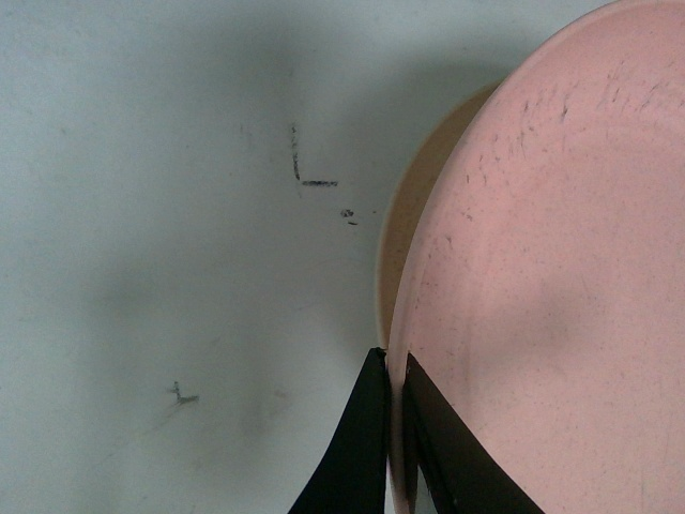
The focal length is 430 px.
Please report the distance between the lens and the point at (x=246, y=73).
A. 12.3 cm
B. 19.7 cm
B
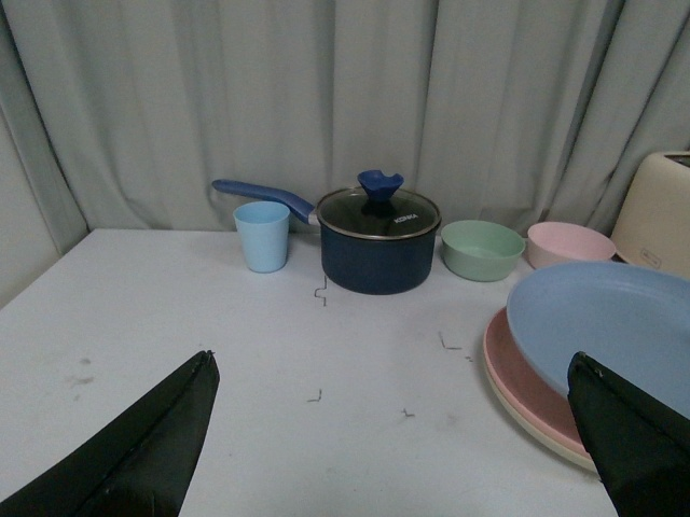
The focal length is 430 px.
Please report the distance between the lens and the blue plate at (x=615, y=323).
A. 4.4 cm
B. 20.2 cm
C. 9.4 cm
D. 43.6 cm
D
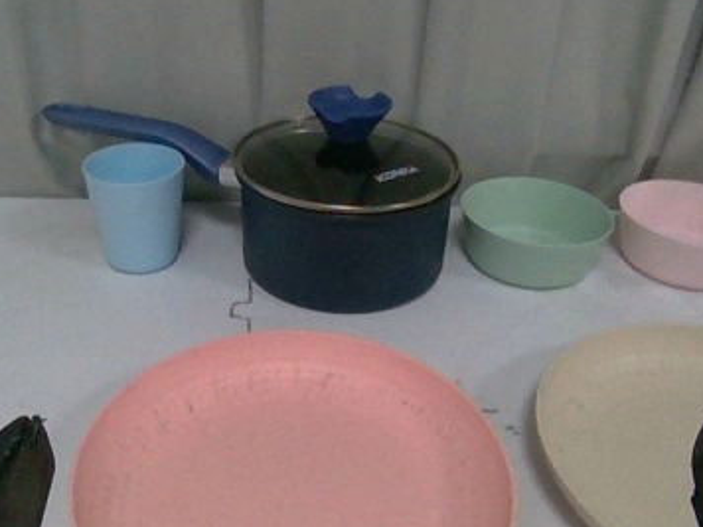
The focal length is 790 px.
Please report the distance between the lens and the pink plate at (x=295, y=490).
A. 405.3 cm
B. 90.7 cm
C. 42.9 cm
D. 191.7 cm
C
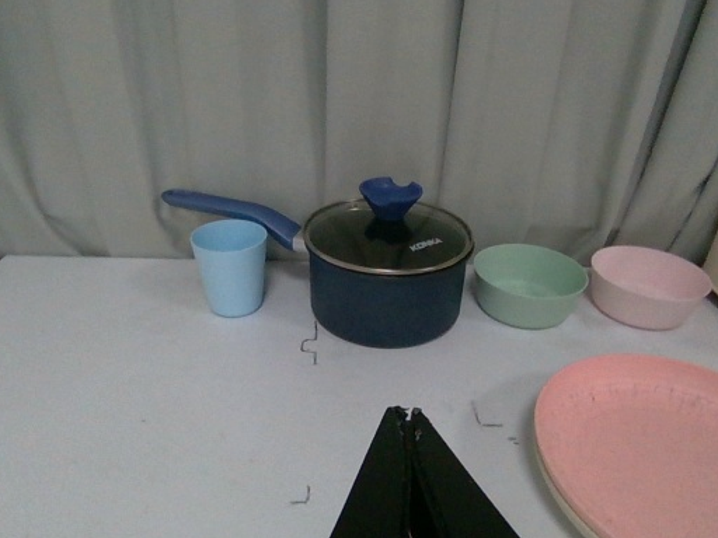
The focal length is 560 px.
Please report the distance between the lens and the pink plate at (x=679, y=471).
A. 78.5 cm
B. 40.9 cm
B
